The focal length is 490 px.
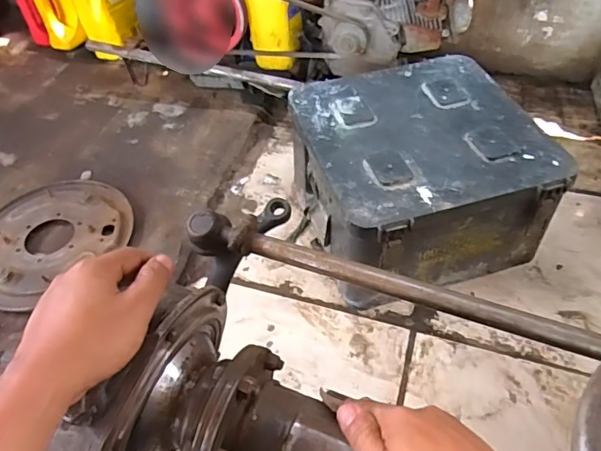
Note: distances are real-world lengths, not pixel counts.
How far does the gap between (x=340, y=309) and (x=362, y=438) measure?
0.512 meters

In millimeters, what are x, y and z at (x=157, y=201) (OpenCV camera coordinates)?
(-287, -50, 982)

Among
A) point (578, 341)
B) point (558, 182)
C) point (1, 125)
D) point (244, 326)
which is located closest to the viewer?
point (578, 341)

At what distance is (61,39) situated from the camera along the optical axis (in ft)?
4.096

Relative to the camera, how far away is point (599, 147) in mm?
1048

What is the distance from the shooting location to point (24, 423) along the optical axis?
27.7 centimetres

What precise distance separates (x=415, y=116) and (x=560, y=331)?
490mm

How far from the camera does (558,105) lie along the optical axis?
114.6 centimetres

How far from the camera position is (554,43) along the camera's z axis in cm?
111.9

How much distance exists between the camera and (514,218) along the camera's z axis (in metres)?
0.761

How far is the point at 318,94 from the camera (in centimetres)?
85.6

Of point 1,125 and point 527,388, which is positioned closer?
point 527,388

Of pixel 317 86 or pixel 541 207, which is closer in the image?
pixel 541 207

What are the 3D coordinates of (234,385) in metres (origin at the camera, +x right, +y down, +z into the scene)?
(-0.051, 0.124, 0.389)

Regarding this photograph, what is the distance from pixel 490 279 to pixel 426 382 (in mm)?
229

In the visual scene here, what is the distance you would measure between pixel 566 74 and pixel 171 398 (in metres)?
1.198

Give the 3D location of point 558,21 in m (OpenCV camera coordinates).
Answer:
(0.584, -0.462, 1.079)

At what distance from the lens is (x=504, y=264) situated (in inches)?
33.94

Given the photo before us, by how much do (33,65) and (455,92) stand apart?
3.575 feet

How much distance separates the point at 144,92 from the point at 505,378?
1021mm

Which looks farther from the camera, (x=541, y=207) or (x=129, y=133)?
(x=129, y=133)

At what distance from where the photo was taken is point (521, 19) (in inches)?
43.63

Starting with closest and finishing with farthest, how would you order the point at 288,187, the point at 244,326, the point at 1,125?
the point at 244,326
the point at 288,187
the point at 1,125
